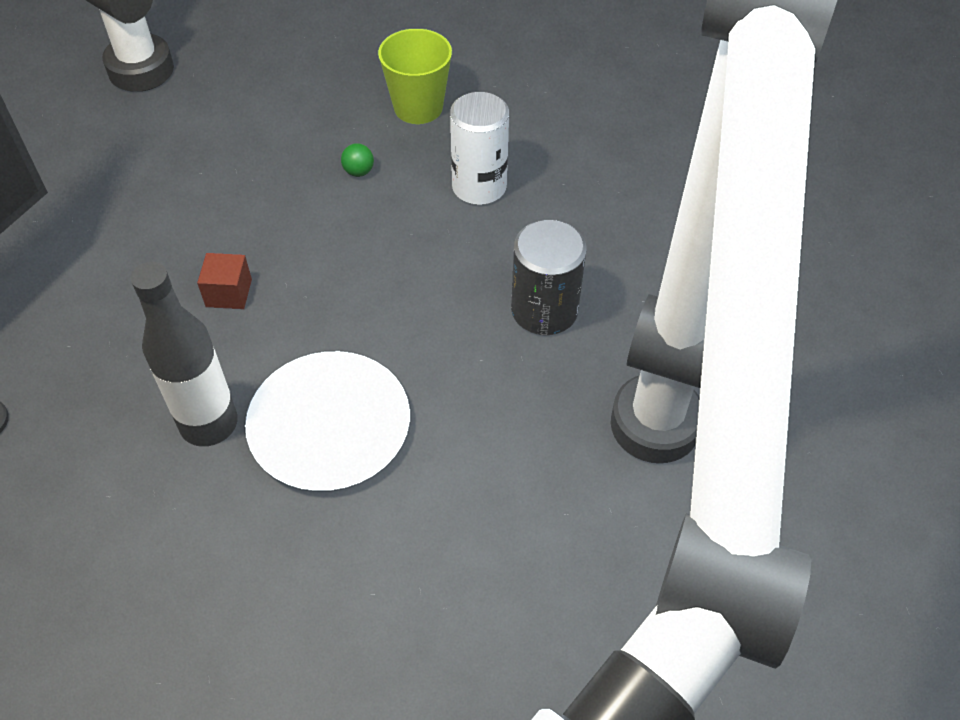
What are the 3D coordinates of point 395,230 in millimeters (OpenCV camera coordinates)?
(-99, -152, 1189)

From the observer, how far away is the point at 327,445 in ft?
3.333

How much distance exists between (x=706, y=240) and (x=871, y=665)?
16.34 inches

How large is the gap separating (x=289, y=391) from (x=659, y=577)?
1.361 feet

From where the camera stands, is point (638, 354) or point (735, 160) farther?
point (638, 354)

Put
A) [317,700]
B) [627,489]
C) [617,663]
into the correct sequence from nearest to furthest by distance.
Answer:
[617,663]
[317,700]
[627,489]

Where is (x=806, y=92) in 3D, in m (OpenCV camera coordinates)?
(0.199, -0.163, 0.618)

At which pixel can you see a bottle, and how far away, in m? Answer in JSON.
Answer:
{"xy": [183, 361], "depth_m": 0.906}

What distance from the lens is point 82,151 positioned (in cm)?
126.4

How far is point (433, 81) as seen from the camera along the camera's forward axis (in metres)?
1.234

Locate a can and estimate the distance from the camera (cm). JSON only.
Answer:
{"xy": [479, 147], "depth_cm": 113.4}

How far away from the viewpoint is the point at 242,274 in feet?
3.623

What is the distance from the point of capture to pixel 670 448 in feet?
3.226

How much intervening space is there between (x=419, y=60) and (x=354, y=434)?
0.535m

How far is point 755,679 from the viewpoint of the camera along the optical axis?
2.905 ft

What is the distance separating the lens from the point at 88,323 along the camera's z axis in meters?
1.109

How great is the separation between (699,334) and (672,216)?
36.9 cm

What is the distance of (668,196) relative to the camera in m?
1.223

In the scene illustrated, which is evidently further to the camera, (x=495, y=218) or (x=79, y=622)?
(x=495, y=218)
